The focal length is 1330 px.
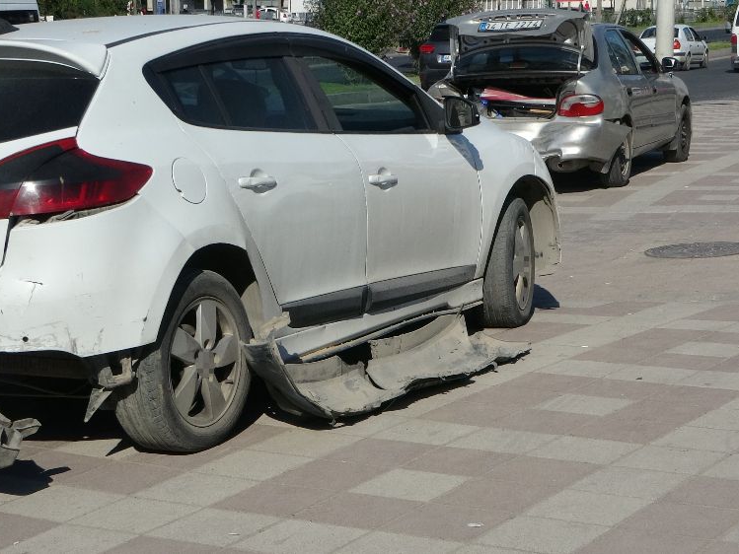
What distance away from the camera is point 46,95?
16.3 ft

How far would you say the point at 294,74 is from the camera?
5.90 m

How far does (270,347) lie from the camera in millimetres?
5214

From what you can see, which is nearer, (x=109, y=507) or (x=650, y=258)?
(x=109, y=507)

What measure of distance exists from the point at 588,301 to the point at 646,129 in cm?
700

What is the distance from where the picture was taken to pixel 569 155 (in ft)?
43.8

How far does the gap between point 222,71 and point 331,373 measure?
4.50 feet

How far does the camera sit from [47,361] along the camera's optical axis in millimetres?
4882

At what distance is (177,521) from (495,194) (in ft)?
10.5

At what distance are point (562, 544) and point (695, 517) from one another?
51 cm

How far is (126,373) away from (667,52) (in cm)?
2876

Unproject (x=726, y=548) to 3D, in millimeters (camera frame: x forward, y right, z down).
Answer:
(4052, 1094, 832)

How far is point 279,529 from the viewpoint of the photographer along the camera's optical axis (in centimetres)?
437

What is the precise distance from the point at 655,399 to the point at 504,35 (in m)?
7.95

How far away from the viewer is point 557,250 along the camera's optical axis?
26.2ft

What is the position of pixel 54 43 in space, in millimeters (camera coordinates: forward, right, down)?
(5133, -1205, -894)

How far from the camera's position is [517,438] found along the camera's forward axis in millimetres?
5327

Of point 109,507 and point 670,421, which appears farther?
point 670,421

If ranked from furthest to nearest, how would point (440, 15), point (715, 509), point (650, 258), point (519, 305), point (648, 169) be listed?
point (440, 15) → point (648, 169) → point (650, 258) → point (519, 305) → point (715, 509)

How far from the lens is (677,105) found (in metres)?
16.2

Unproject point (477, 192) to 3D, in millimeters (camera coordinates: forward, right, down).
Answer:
(6914, 559, -439)

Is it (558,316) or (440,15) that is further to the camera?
(440,15)

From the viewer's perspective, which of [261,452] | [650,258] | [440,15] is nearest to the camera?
[261,452]
